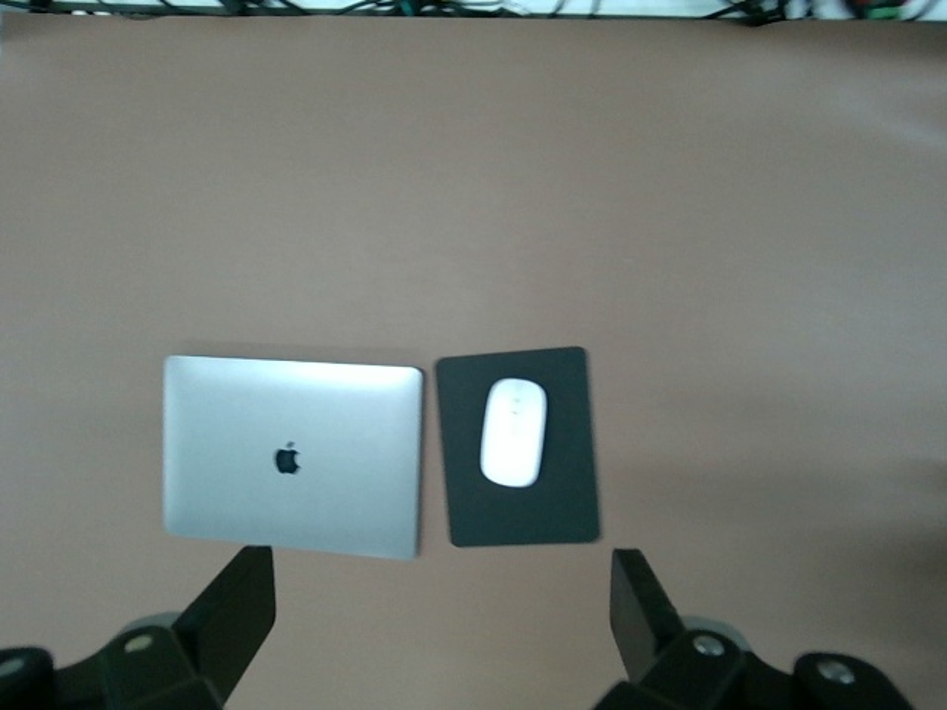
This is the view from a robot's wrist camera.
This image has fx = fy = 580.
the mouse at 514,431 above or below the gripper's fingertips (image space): Above.
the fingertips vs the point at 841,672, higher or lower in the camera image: Higher.
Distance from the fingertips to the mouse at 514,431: 42.8 cm.
